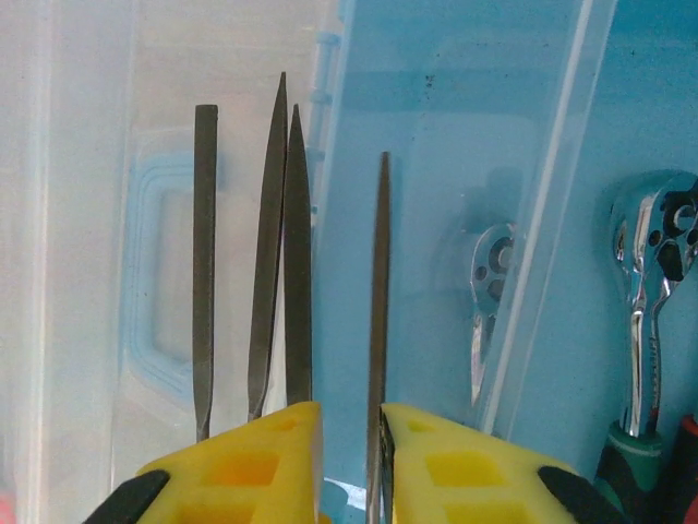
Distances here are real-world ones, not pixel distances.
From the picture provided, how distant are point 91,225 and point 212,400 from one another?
12.4cm

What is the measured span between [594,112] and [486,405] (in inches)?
4.73

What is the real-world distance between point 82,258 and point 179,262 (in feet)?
0.243

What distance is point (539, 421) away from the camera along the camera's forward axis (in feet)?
0.559

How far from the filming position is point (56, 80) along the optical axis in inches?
9.66

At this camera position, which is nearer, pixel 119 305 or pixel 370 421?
pixel 370 421

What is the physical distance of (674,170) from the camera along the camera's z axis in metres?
0.141

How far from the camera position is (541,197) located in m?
0.162

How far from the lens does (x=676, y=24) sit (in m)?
0.140

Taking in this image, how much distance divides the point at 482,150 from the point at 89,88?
0.215m

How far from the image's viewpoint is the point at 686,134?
0.470 feet

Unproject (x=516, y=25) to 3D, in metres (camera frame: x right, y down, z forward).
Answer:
(0.065, -0.089, 0.159)

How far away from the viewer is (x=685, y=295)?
14.6cm

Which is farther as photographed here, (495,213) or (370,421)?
(370,421)

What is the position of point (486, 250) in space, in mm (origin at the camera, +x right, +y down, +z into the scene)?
(57, -5, 171)

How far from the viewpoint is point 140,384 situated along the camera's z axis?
24.8 centimetres

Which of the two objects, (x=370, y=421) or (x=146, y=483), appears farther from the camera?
(x=370, y=421)

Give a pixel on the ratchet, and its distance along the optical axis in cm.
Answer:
[654,284], 14.2 cm

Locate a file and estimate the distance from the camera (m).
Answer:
(378, 273), 0.187 m
